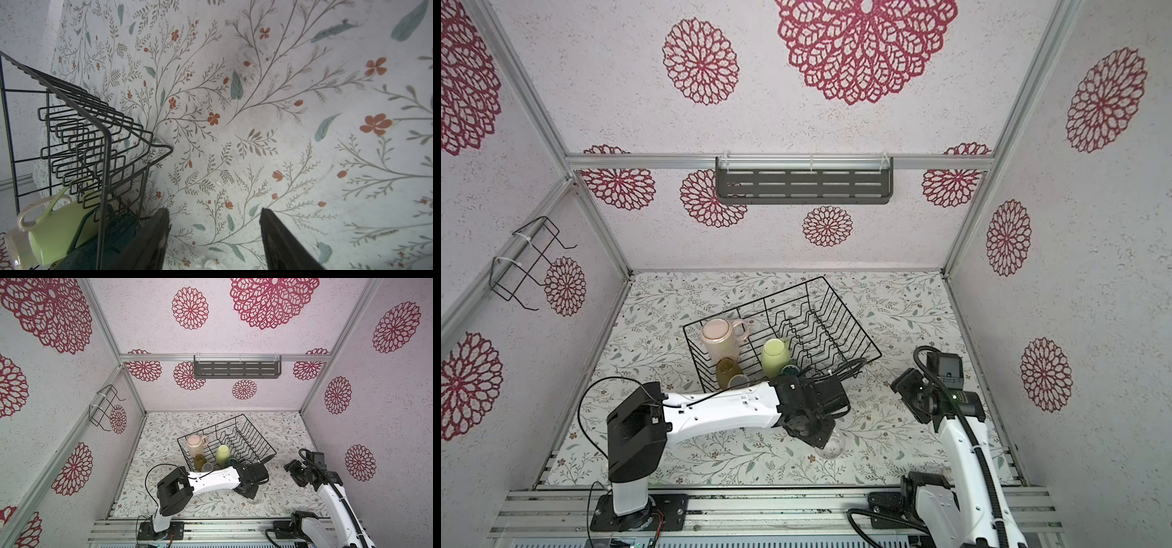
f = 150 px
Distance of the pale yellow-green mug at pixel (58, 229) from the gripper fingertips in mm? About 303 millimeters from the pale yellow-green mug at pixel (58, 229).
